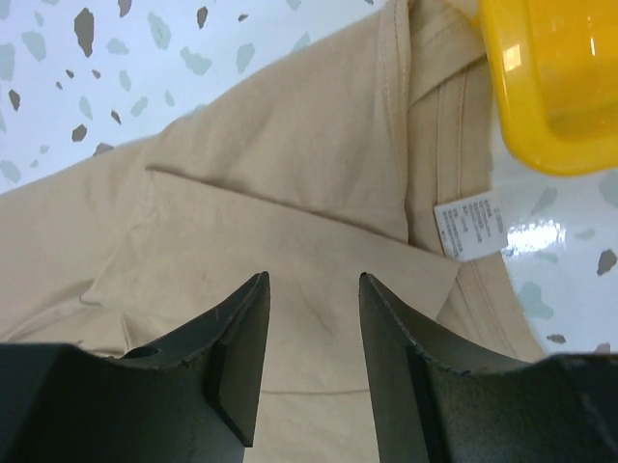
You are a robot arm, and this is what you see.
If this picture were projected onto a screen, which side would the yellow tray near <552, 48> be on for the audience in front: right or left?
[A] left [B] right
B
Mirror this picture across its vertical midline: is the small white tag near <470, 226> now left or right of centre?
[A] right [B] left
B
